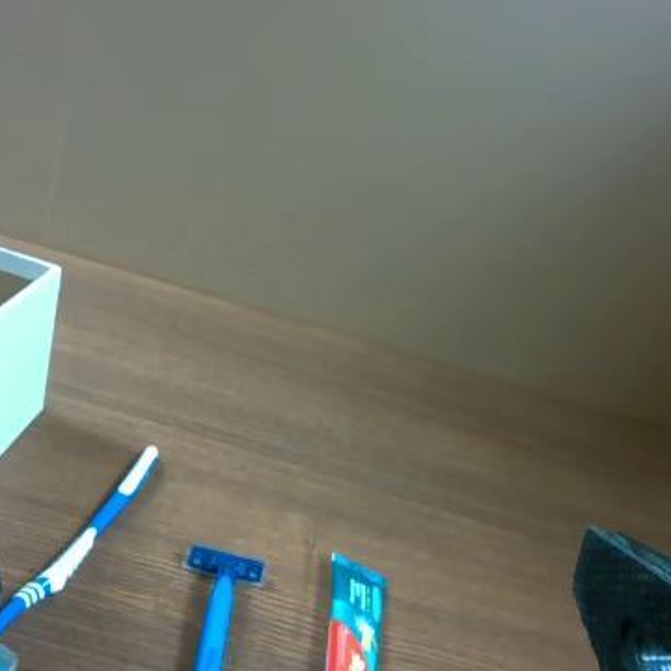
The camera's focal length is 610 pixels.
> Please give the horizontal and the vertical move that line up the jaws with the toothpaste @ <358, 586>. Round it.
right by 0.03 meters, down by 0.19 meters
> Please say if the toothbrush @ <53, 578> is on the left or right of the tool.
left
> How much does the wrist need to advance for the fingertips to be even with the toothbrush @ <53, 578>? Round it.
0.13 meters
